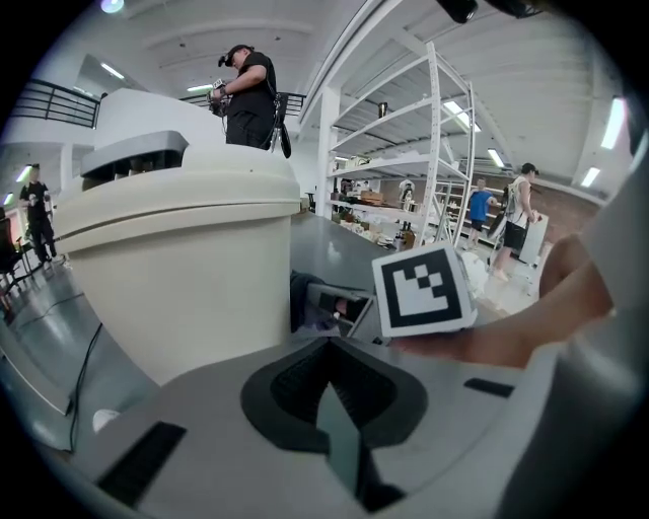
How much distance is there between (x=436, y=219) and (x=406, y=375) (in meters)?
1.249

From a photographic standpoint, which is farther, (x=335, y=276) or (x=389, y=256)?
(x=335, y=276)

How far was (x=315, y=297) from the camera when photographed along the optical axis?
0.650ft

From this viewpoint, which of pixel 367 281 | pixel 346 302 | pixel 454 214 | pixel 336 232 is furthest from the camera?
pixel 454 214

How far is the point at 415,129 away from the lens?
1074 millimetres

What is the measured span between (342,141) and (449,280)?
231.4 centimetres

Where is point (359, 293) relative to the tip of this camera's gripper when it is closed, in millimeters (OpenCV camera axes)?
(25, -20, 40)

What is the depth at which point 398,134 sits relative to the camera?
4.198 feet

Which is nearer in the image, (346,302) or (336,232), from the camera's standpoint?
(346,302)

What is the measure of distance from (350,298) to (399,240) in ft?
5.163

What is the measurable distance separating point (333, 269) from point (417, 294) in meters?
0.771

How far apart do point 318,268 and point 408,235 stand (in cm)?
94.3

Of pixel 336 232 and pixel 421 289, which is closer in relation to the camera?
pixel 421 289

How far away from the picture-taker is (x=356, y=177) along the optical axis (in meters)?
2.285

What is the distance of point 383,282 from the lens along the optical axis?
0.118 m

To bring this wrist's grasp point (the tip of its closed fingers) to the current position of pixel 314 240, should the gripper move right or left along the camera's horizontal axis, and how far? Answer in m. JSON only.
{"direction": "left", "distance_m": 0.110}

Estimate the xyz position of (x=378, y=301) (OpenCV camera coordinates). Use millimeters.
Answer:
(42, 32, 116)

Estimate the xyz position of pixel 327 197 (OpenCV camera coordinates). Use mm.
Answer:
(15, -1117, 2561)

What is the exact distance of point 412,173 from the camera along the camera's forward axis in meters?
1.388

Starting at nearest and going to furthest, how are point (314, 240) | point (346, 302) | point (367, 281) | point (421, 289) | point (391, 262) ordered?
point (421, 289) → point (391, 262) → point (346, 302) → point (367, 281) → point (314, 240)

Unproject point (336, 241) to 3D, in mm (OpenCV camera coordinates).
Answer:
(90, -172, 1369)

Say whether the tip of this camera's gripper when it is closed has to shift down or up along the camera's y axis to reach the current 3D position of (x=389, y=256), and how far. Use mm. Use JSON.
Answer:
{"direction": "up", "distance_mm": 57}

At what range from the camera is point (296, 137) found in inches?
177.39

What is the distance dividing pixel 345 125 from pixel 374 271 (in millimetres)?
2823

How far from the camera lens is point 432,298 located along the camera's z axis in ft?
0.303

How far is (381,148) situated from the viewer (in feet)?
5.989

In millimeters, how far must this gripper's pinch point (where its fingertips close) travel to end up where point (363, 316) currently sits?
29
